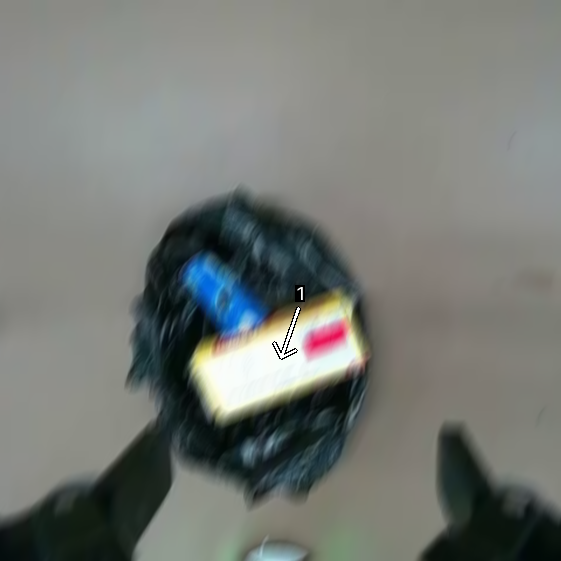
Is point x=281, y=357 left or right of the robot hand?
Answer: left
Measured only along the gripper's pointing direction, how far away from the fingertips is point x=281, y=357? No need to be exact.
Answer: approximately 391 mm
